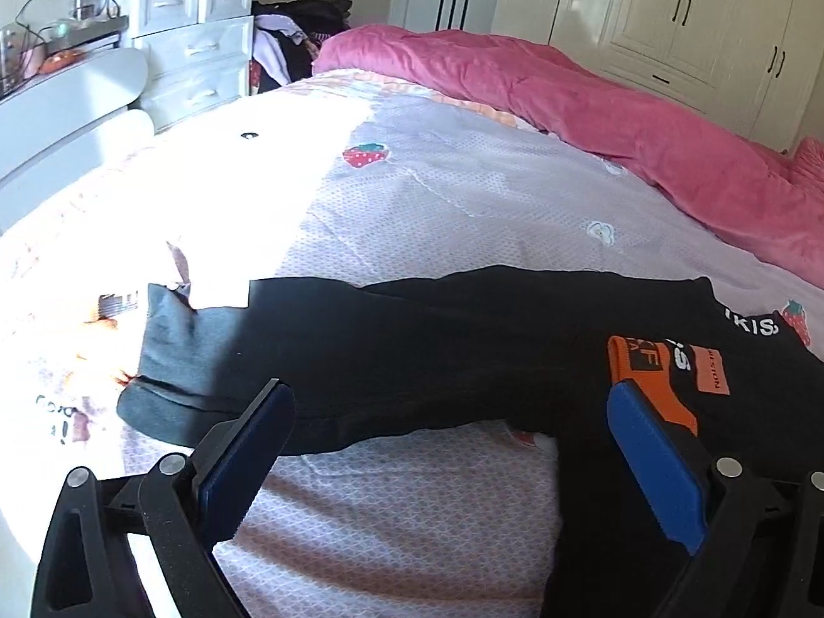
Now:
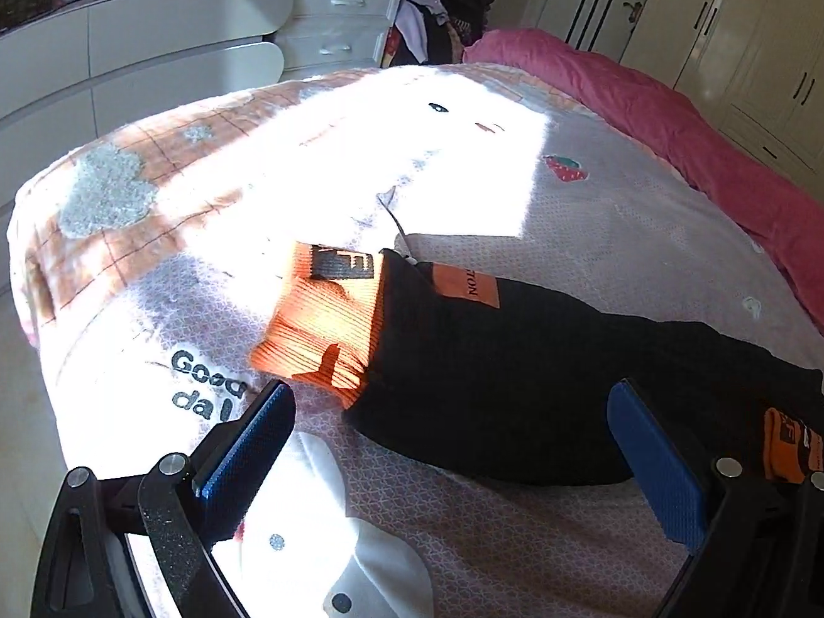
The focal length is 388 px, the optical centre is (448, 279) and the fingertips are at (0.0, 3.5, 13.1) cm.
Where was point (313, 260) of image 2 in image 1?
[99, 306]
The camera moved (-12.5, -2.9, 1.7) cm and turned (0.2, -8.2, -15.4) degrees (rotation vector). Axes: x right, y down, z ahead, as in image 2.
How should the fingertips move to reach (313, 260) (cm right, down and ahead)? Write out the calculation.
In image 1: (99, 306)
Lens distortion: too large to triangulate
Depth ~ 18.3 cm
Right of the camera ~ -6.6 cm
Down from the camera ~ -0.9 cm
From the fingertips = (right, down, depth) - fingertips = (-6.6, -0.9, 18.3) - (0.0, 3.5, 13.1) = (-6.6, -4.4, 5.2) cm
Would the fingertips close on that exact spot? no
